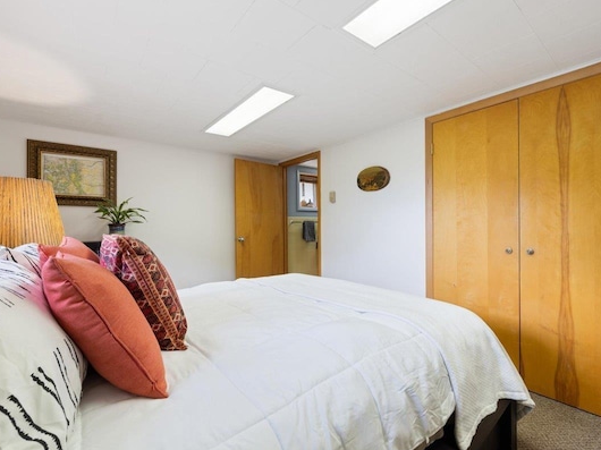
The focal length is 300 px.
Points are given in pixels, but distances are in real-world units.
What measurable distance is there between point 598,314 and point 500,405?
113 cm

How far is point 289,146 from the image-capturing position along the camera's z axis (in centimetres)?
378

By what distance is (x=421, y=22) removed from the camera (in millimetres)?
1544

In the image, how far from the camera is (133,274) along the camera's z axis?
992 millimetres

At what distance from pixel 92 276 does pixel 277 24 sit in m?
1.46

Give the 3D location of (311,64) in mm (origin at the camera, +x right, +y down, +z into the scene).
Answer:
(69, -1025, 1932)

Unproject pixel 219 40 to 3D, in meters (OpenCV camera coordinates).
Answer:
(-0.45, -1.02, 1.67)

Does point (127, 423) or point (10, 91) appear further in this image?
point (10, 91)

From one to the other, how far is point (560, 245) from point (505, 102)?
112 cm

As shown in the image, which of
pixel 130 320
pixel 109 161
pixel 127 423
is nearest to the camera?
pixel 127 423

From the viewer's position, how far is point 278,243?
4.51 meters

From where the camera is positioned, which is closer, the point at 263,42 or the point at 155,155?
the point at 263,42

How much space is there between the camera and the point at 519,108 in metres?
2.22

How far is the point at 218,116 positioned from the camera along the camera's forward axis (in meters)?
2.77

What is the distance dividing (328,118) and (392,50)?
1117 millimetres

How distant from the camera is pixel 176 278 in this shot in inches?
145

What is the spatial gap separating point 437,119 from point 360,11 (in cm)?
154

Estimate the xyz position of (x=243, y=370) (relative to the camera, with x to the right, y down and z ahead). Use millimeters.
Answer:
(-171, 435, 876)

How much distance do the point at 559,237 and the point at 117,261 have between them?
102 inches

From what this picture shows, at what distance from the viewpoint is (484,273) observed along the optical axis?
239 cm

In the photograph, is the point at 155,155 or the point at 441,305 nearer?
the point at 441,305

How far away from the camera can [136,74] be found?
201 cm

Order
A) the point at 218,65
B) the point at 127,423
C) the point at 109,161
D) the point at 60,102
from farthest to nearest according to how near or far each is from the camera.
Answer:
the point at 109,161 > the point at 60,102 > the point at 218,65 > the point at 127,423
